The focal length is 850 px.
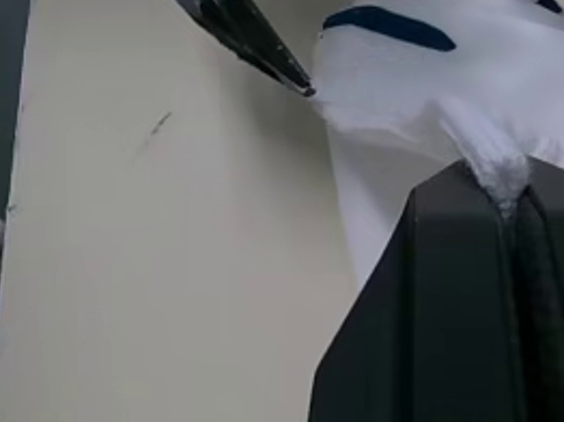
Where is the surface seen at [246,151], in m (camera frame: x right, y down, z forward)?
(-0.010, -0.017, 0.244)

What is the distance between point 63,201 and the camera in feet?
0.821

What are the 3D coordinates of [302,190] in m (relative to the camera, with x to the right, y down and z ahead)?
(0.006, -0.006, 0.230)

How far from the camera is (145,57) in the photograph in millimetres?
281

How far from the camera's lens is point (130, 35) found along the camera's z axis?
0.953 ft

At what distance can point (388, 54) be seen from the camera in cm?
22.7

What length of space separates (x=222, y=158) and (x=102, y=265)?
43 millimetres

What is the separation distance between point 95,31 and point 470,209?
0.241 meters

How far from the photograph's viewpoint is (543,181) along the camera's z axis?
0.271ft

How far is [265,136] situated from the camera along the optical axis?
0.246 metres

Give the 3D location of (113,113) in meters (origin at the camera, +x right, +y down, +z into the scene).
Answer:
(-0.051, -0.031, 0.269)

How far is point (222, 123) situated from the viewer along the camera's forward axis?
254 mm

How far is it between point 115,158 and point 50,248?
1.27 inches

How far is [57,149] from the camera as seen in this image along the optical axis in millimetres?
264

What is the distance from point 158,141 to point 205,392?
0.084 meters

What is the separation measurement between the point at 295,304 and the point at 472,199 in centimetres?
13.2

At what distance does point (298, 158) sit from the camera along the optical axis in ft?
0.780

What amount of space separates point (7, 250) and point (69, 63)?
74mm
